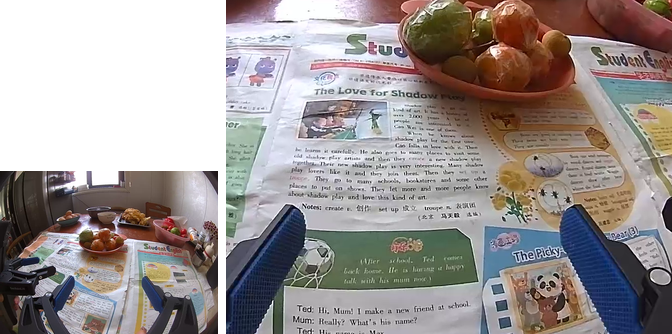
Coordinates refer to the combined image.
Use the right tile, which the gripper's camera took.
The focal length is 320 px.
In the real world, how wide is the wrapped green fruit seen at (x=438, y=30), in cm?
It's about 5.2cm across.
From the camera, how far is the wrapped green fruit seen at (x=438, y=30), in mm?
Maybe 217mm.
